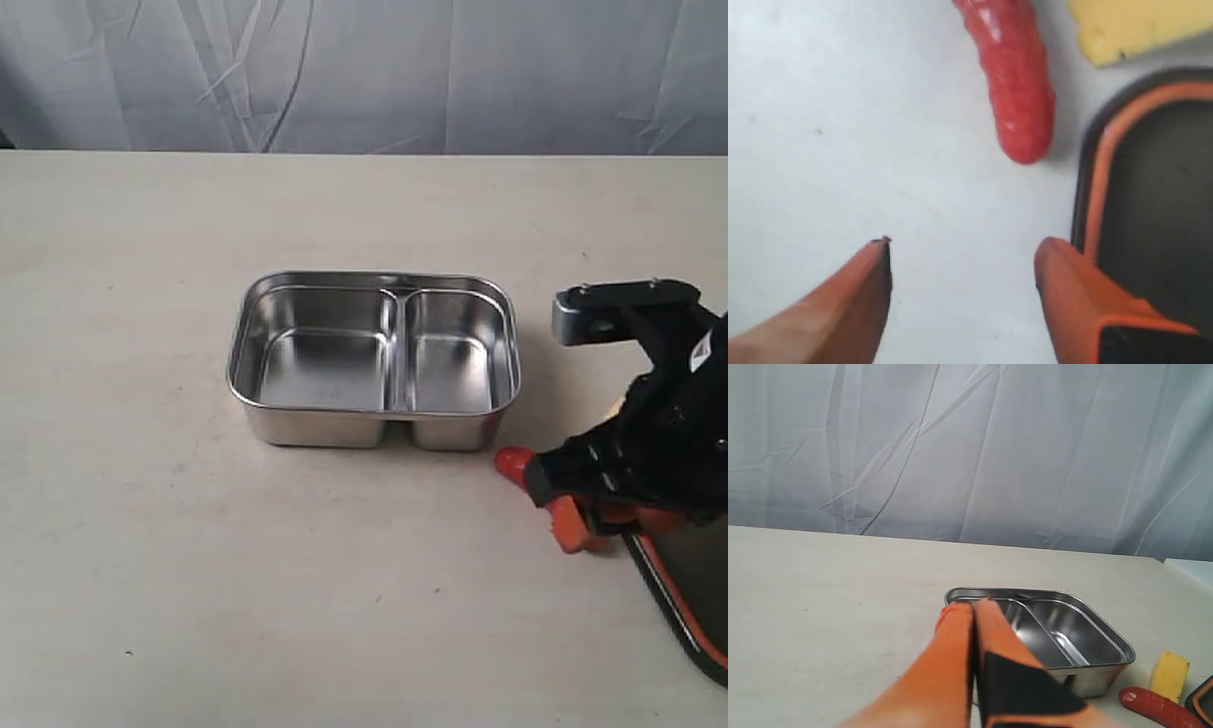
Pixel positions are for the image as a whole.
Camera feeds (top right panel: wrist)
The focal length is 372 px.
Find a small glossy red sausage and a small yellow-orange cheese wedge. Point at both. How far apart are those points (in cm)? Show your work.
Small glossy red sausage: pixel (1013, 84), depth ≈ 15.0 cm
Small yellow-orange cheese wedge: pixel (1130, 26), depth ≈ 15.0 cm
Difference across the image ≈ 5.2 cm
Depth difference = 15.0 − 15.0 = 0.0 cm
Distance = √(difference across the image² + depth difference²) = √(5.2² + 0.0²) = 5.2 cm
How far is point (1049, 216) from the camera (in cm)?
19.1
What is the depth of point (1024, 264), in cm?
20.0
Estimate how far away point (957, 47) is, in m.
0.180
